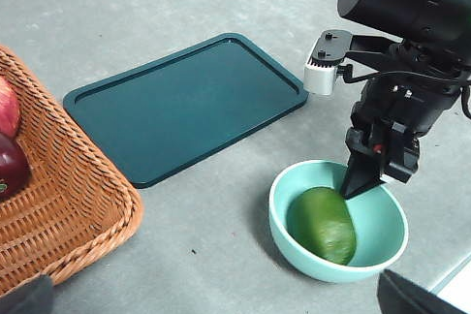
If you compare how far the bowl at pixel (308, 254) and the dark tray at pixel (188, 104) are from the gripper's fingertips, which one is closer? Answer: The bowl.
Which way do we move the avocado to line it up with the gripper, right or left in the photo? Answer: Left.
On the screen, to get to the dark tray at pixel (188, 104), which vertical direction does the avocado need to take? Answer: Up.
